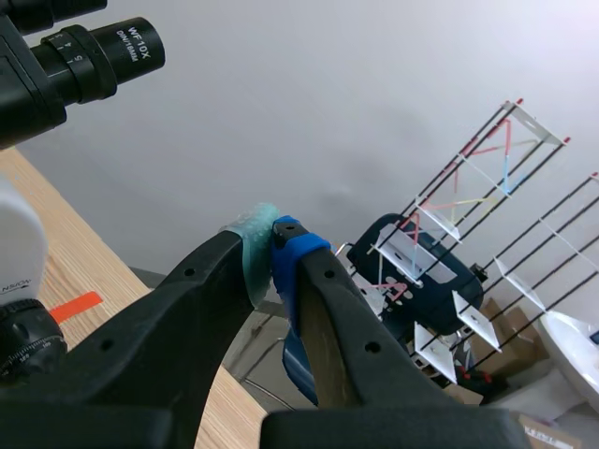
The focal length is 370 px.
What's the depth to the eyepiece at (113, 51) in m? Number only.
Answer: 0.190
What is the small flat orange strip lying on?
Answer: It is lying on the light wooden tabletop.
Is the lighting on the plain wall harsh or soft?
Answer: Soft and fairly even
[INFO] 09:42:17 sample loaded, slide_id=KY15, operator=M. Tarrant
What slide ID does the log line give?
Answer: KY15
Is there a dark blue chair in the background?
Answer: Yes, there is.
